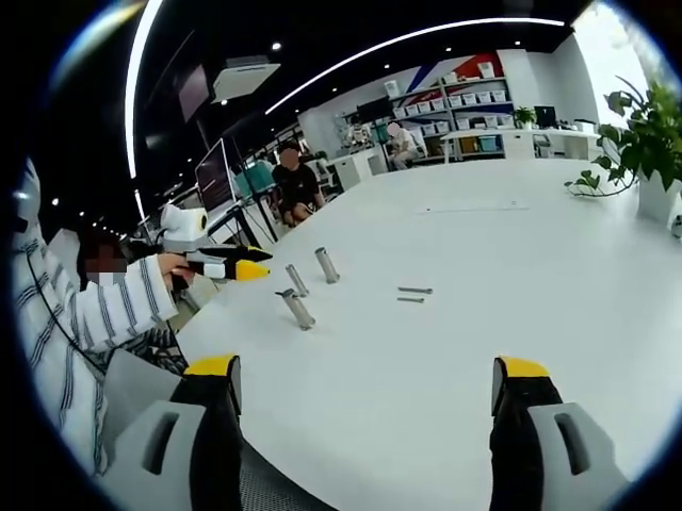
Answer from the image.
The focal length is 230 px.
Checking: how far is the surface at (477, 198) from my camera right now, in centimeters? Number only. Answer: 51
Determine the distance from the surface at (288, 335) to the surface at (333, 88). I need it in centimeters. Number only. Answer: 638
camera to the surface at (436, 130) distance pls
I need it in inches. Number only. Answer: 175
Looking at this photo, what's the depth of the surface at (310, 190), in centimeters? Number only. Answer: 229
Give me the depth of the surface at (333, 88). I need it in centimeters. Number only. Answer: 467
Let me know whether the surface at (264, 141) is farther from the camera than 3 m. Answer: No
